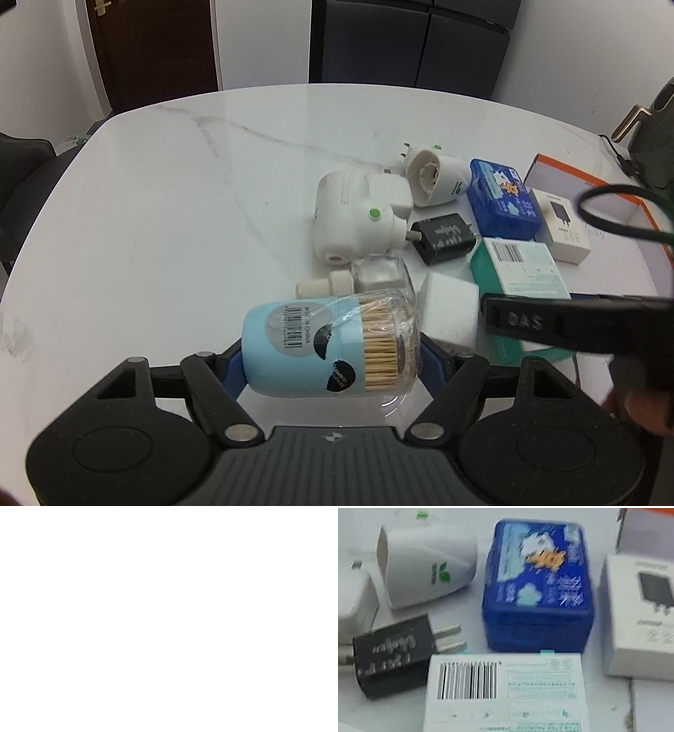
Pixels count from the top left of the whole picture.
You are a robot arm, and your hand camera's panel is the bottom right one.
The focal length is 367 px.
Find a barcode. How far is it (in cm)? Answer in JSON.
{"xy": [468, 681], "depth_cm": 14.6}
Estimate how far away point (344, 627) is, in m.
0.202
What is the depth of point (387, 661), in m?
0.183
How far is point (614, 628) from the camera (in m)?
0.183
